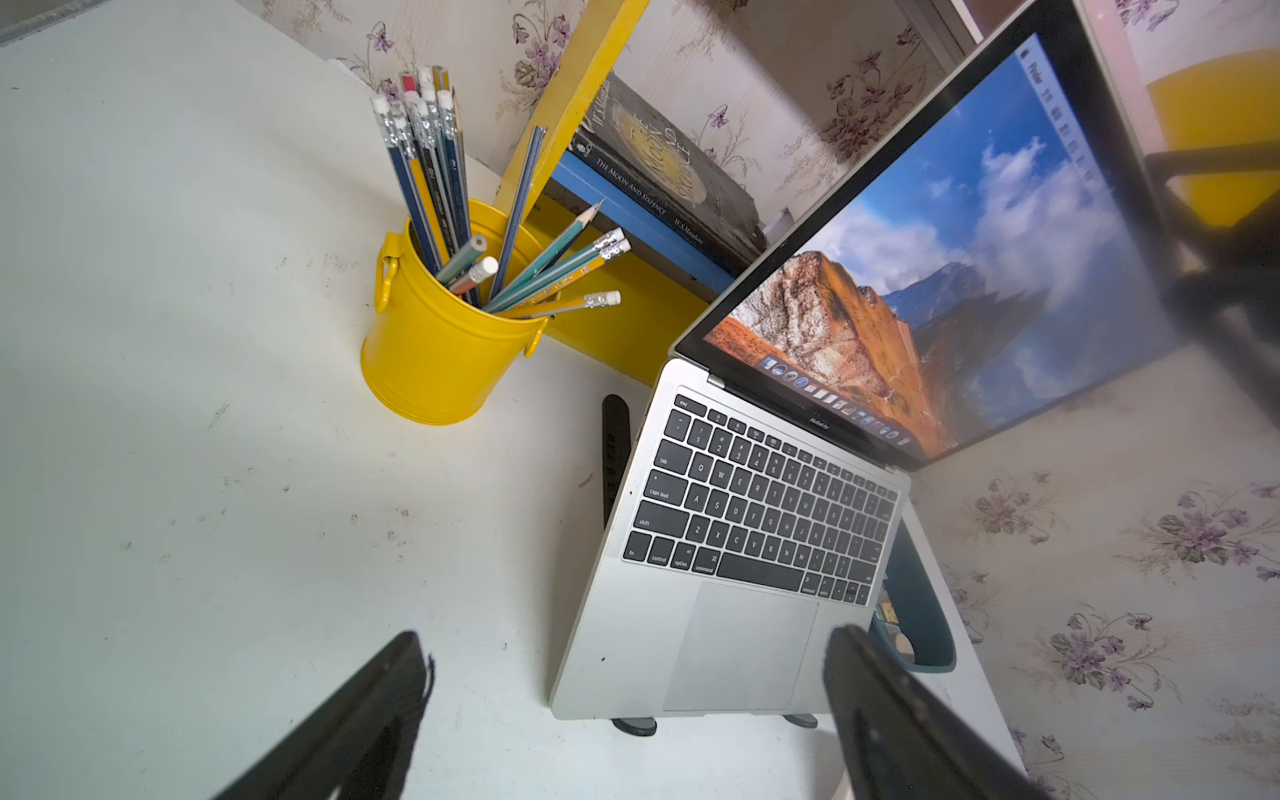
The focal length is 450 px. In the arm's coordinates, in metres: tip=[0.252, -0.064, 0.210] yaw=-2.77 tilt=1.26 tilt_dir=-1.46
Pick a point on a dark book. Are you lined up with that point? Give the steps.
Dark book: pixel (629, 143)
Where the gripper would land if lowered straight down: (374, 732)
Gap right in the picture ≈ 0.031 m
Gap up in the picture ≈ 0.365 m
Picture right, in the arm's axes = (cos(yaw), sin(yaw)) = (cos(-2.77), sin(-2.77)) = (-0.932, -0.363)
Picture up, in the arm's axes = (-sin(yaw), cos(yaw)) = (0.363, -0.932)
Move = gap right × picture right + gap up × picture up = 0.031 × (-0.932, -0.363) + 0.365 × (0.363, -0.932) = (0.104, -0.351) m
Target = tip + move = (0.252, -0.064) + (0.104, -0.351) = (0.356, -0.415) m
Distance to move = √(0.104² + (-0.351)²) = 0.366 m
Lined up (within 0.02 m)? 0.366 ≥ 0.02, so no
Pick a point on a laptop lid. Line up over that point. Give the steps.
Laptop lid: pixel (953, 298)
Where the gripper would land if lowered straight down: (374, 732)
Gap right in the picture ≈ 0.199 m
Gap up in the picture ≈ 0.197 m
Picture right, in the arm's axes = (cos(yaw), sin(yaw)) = (cos(-2.77), sin(-2.77)) = (-0.932, -0.363)
Picture up, in the arm's axes = (-sin(yaw), cos(yaw)) = (0.363, -0.932)
Move = gap right × picture right + gap up × picture up = 0.199 × (-0.932, -0.363) + 0.197 × (0.363, -0.932) = (-0.114, -0.256) m
Target = tip + move = (0.252, -0.064) + (-0.114, -0.256) = (0.138, -0.320) m
Distance to move = √((-0.114)² + (-0.256)²) = 0.280 m
Lined up before moving (within 0.02 m)? 0.280 ≥ 0.02, so no
